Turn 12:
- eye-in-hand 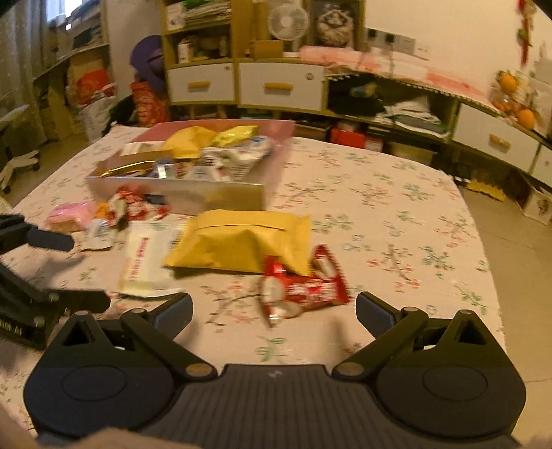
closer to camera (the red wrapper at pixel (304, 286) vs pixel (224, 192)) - the red wrapper at pixel (304, 286)
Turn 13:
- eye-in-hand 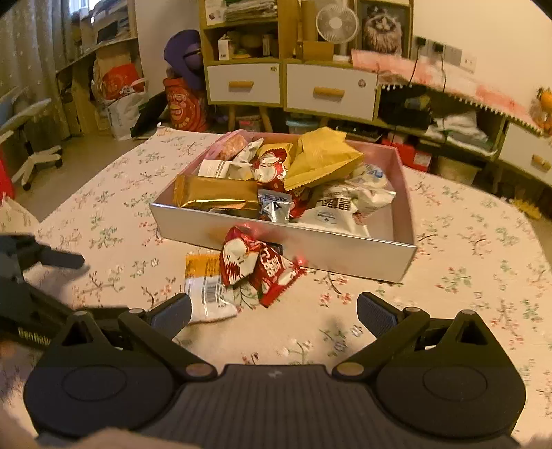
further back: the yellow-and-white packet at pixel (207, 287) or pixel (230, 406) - the yellow-and-white packet at pixel (207, 287)
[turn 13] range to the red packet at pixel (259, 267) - 20.0 centimeters
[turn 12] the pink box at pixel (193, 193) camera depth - 25.0 centimeters
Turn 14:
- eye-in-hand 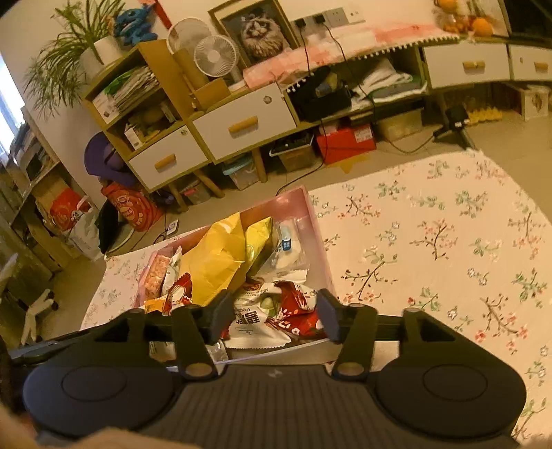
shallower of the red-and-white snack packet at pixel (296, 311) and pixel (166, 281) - the red-and-white snack packet at pixel (296, 311)
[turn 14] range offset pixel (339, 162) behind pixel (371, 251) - 74.0 centimeters
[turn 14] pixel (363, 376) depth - 5.3 centimeters
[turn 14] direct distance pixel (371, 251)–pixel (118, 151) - 119.3 centimeters
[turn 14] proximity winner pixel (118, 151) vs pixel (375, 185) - pixel (375, 185)
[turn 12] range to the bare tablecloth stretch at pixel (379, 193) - 31.1 centimeters
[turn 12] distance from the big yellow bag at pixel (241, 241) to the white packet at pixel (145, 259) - 9.1 centimeters
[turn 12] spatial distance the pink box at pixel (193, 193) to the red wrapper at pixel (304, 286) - 15.0 centimeters
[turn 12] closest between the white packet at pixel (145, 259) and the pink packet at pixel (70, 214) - the white packet
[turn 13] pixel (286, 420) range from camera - 4.0 centimeters
